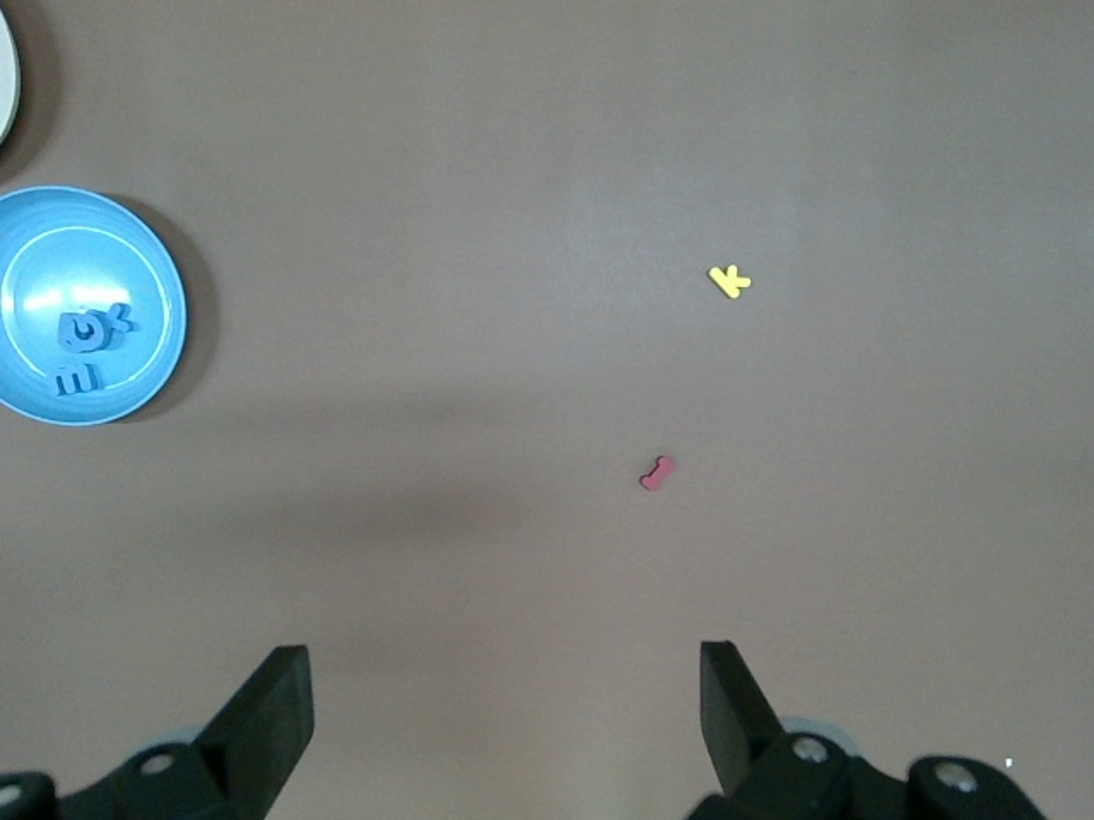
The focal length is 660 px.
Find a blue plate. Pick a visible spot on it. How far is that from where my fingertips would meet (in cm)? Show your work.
Where the fingertips would meet: at (507, 653), depth ≈ 16.4 cm
Blue plate: at (93, 303), depth ≈ 56.3 cm
Ahead = object depth - fingertip depth = 56.3 - 16.4 = 39.9 cm
Right of the fingertips ≈ -38.3 cm
Down from the fingertips ≈ -15.4 cm
Total distance = √(ahead² + right² + down²) = √(39.9² + (-38.3)² + (-15.4)²) = 57.4 cm
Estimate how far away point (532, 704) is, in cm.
63.2
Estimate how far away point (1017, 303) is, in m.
0.591
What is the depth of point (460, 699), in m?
0.630
